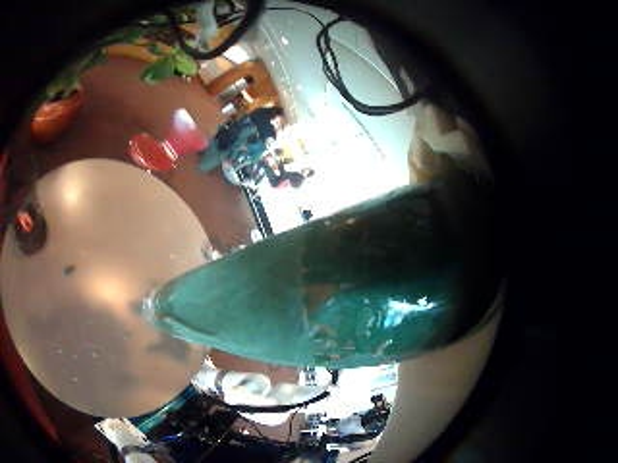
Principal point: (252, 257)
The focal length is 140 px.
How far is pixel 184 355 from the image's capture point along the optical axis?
0.425 m

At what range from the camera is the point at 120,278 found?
1.106 ft

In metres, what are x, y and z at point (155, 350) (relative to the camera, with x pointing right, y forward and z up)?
(-0.301, 0.354, -0.296)

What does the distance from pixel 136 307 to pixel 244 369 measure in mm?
1811

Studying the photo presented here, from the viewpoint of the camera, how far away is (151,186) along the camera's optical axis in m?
0.499

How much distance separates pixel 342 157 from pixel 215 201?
10.232 feet

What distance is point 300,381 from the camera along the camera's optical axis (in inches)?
104.55

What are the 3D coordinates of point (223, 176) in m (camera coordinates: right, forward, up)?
(-0.567, 2.730, 1.674)

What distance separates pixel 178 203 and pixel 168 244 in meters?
0.217

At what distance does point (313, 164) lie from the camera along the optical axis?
2.971m

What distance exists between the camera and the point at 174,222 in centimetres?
56.6

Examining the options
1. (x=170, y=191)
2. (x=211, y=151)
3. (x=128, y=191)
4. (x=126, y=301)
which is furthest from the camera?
(x=211, y=151)

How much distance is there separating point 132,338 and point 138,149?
4.154 ft

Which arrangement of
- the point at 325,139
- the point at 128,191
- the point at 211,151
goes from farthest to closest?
1. the point at 325,139
2. the point at 211,151
3. the point at 128,191

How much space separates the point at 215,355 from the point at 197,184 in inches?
89.89

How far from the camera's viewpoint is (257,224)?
3.472m

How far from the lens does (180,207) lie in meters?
0.613

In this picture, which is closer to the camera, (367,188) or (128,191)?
(128,191)

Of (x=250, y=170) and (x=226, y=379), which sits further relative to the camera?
(x=250, y=170)

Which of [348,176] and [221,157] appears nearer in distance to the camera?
[221,157]

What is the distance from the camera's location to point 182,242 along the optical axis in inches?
22.73

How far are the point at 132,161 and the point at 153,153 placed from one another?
1.482 ft

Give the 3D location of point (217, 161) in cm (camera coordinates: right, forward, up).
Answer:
(-52.7, 200.6, 153.1)
